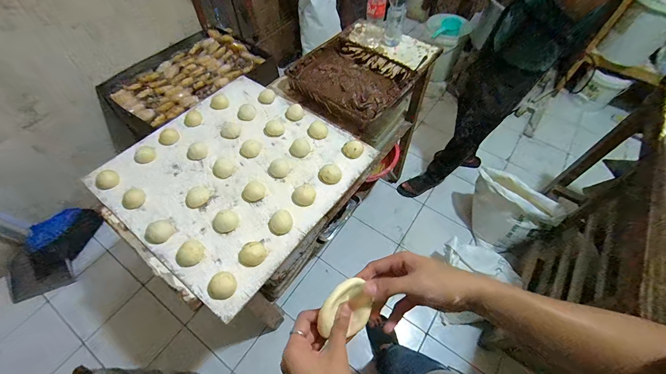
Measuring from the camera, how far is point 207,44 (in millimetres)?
1654

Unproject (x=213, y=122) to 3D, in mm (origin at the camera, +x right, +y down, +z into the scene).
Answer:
(-377, -204, 913)

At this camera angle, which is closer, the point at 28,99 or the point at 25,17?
the point at 25,17

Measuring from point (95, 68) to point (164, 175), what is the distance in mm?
1073

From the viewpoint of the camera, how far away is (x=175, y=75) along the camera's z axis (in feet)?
5.043

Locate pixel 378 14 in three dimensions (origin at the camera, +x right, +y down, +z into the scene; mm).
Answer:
(169, -638, 1071)

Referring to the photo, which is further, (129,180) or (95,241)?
(95,241)

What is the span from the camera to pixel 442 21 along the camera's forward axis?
7.568ft

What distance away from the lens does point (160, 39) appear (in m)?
1.588

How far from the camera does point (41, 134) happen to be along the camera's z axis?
1353mm

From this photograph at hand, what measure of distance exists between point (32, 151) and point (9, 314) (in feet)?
2.635

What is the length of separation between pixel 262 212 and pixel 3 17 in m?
1.365

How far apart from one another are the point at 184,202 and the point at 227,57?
1.143 metres

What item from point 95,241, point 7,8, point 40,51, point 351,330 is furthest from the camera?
point 95,241

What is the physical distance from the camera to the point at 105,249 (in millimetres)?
1503

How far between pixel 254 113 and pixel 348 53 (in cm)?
47.3

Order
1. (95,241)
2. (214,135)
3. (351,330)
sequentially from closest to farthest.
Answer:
(351,330) < (214,135) < (95,241)

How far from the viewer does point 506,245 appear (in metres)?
0.695

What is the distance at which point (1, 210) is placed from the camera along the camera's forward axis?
136.1 cm

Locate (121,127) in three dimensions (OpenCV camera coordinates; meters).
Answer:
(-1.154, -0.323, 1.576)

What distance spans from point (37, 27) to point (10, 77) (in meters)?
0.237

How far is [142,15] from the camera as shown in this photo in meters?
1.485

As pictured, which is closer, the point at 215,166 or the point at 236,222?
the point at 236,222
